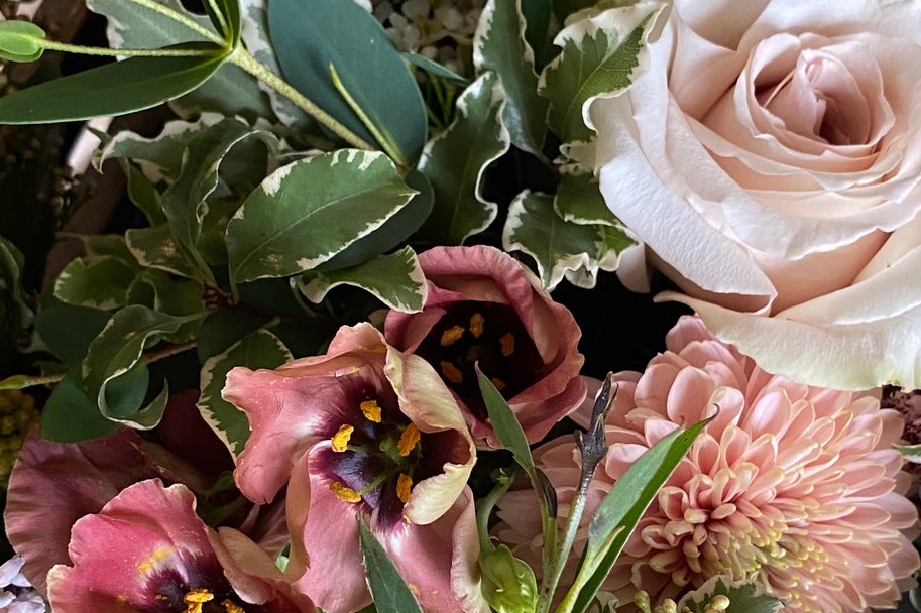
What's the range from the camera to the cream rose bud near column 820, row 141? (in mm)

305 mm.

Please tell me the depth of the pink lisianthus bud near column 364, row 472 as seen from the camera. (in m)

0.291 m.

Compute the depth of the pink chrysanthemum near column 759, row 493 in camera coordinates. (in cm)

31.1 cm.

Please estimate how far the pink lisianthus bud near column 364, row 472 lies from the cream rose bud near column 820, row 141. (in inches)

3.9 in.

